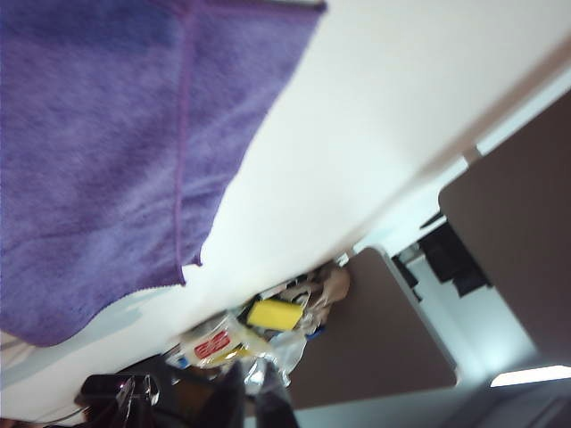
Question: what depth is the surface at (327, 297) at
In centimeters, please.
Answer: 92.0 cm.

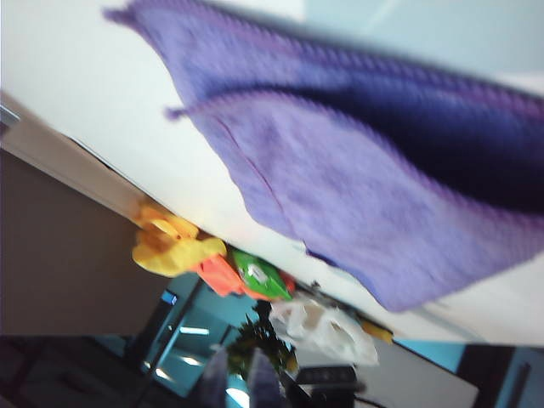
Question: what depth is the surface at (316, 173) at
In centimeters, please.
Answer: 18.2 cm.

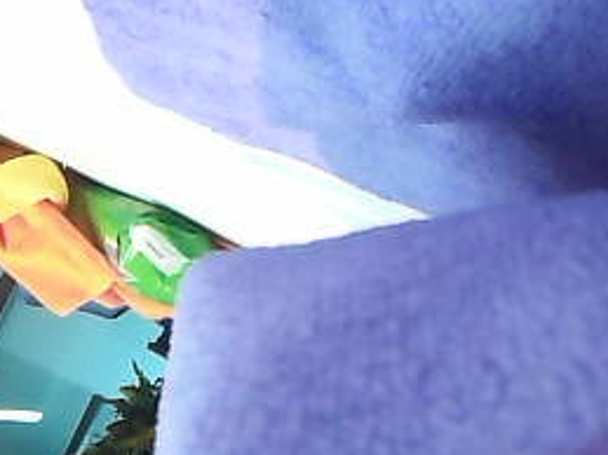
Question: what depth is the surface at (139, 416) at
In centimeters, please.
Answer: 104.4 cm.

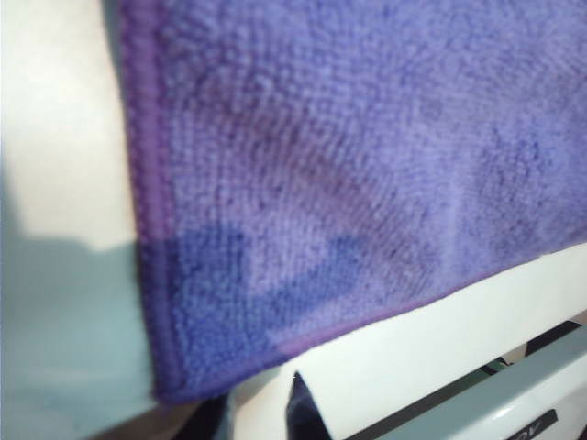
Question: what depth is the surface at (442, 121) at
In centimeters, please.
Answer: 9.1 cm.

